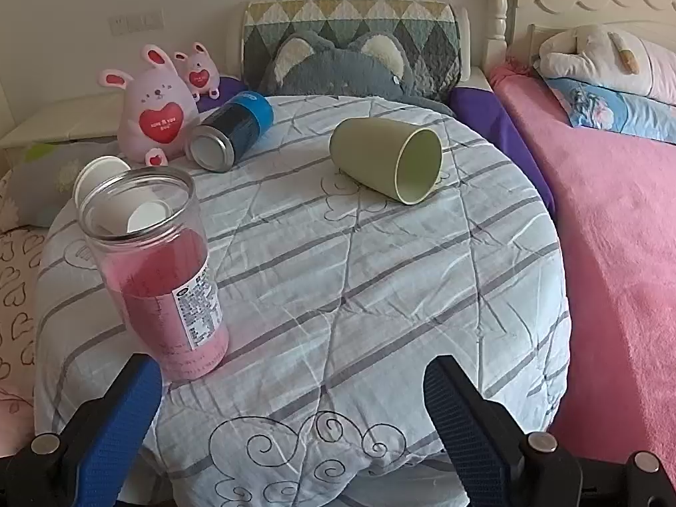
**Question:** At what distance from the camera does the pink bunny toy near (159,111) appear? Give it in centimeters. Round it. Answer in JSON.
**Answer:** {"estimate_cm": 47}

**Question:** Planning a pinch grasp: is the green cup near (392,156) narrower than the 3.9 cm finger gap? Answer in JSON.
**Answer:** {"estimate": false}

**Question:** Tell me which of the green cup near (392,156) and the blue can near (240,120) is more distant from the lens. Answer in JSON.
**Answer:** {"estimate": "blue can"}

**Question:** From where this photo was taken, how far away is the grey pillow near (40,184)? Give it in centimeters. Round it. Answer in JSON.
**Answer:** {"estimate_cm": 117}

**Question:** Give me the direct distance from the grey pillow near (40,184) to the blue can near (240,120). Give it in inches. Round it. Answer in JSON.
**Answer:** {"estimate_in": 41}

